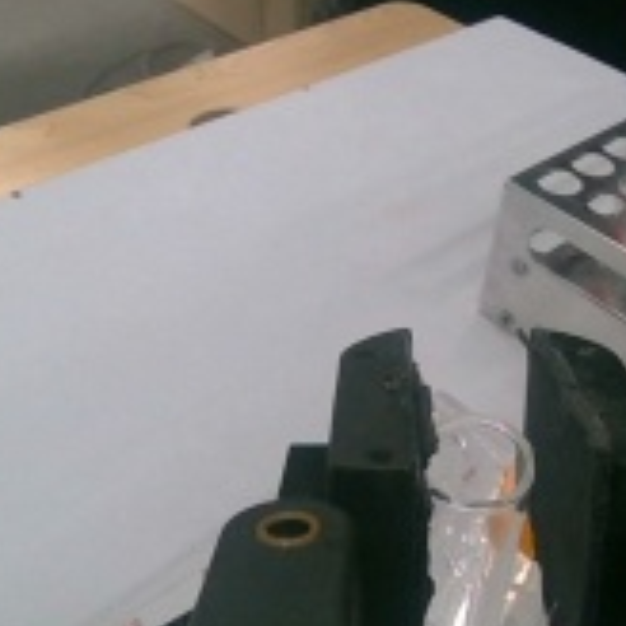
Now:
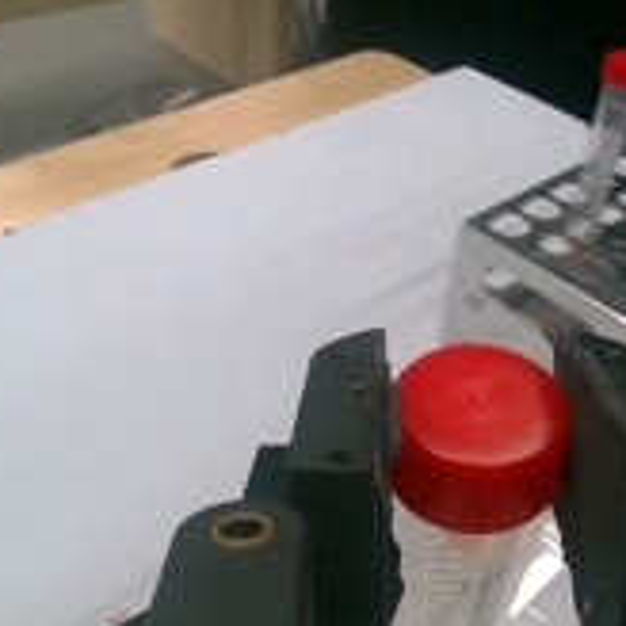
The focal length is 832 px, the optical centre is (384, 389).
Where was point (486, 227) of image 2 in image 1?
[533, 184]
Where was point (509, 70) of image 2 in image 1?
[546, 20]
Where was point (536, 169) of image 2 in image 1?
[582, 124]
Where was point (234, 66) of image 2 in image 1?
[253, 26]
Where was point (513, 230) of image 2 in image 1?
[563, 188]
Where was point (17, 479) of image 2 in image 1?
[25, 461]
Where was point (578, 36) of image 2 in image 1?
out of view
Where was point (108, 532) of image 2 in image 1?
[123, 520]
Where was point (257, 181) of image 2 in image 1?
[280, 139]
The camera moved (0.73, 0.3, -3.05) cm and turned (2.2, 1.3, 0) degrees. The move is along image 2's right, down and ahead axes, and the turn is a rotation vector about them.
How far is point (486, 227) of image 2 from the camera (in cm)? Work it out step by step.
Match in image 1: (533, 184)
Lens distortion: small
With the camera's turn undone = (533, 184) rotated by (-2.2, -1.3, 0) degrees = (512, 218)
Shift in x = 512 - 486 = 26 px
Pixels from centre = 512 - 384 = 128 px
Depth = (focal length * move right - pixels from centre * move ahead) / shift = (832 * 0.73 - 128 * (-3.05)) / 26 = (607.36 - (-390.4)) / 26 = 997.76 / 26 = 38.4 cm
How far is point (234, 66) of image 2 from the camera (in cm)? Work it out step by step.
Match in image 1: (253, 26)
Lens distortion: small
With the camera's turn undone = (253, 26) rotated by (-2.2, -1.3, 0) degrees = (236, 62)
Shift in y = 62 - 66 = -4 px, too small to triangulate
Depth ≈ 207.6 cm
